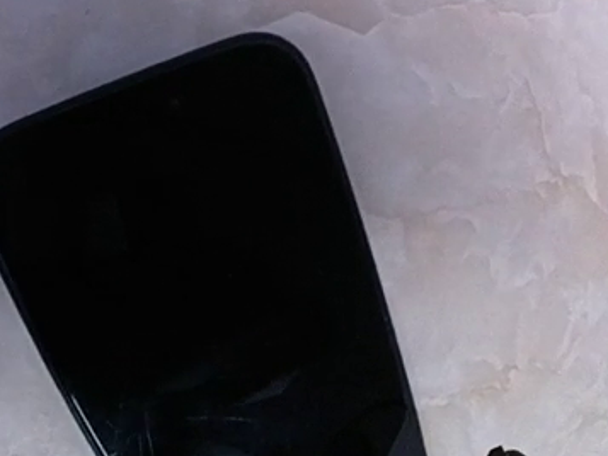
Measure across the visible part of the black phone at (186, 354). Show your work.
True span ≈ 7.2 cm
Edge pixels: (69, 402), (377, 278)
Span in pixels = √((377 − 69)² + (402 − 278)²) = 332 px
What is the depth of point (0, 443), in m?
0.12
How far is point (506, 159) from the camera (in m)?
0.14
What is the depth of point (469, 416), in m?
0.15
